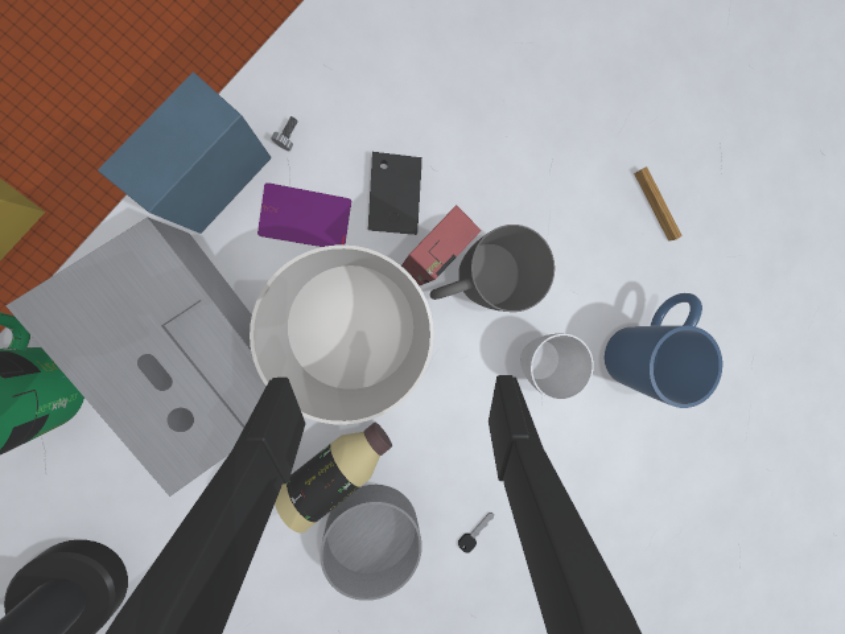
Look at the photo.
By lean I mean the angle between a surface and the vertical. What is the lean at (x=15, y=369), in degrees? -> 4 deg.
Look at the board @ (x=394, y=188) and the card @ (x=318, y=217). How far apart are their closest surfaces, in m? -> 0.02m.
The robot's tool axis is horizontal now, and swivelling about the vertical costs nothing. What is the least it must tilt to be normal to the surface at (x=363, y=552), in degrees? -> 90 deg.
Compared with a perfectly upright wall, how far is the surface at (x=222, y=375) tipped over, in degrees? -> 90 deg.
